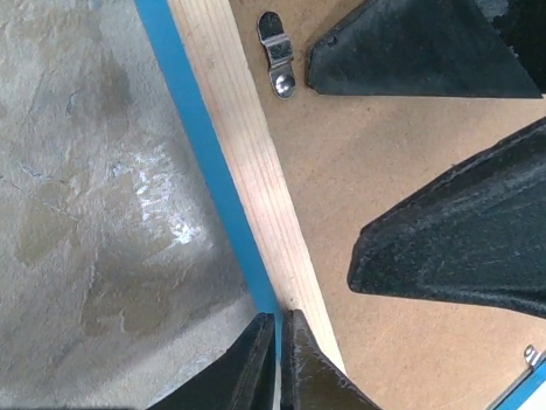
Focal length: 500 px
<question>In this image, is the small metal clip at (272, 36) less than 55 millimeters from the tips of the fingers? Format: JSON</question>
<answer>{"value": false}</answer>
